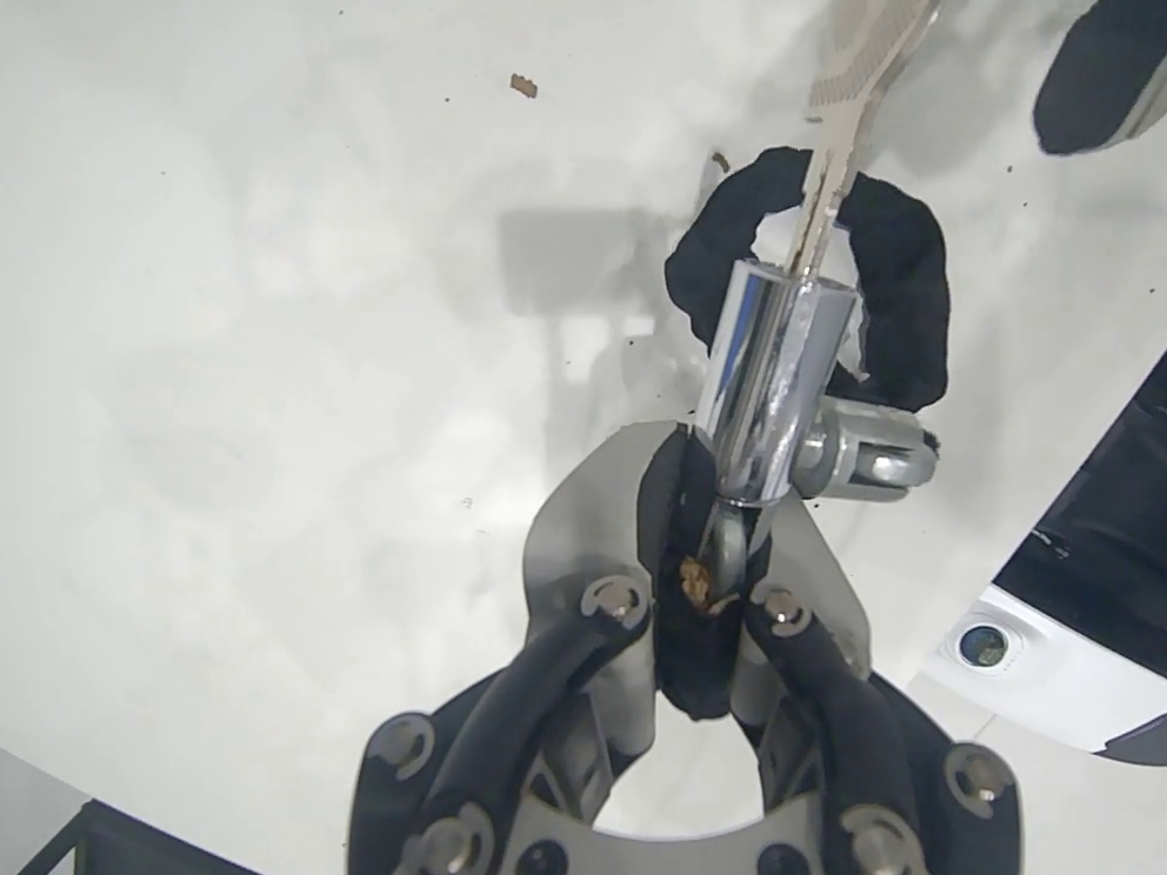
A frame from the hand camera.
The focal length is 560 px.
the chrome cylinder at x=780, y=332 measured width: 1.7 centimeters
object length the chrome cylinder at x=780, y=332: 3.5 centimeters
depth at the chrome cylinder at x=780, y=332: 7.9 centimeters
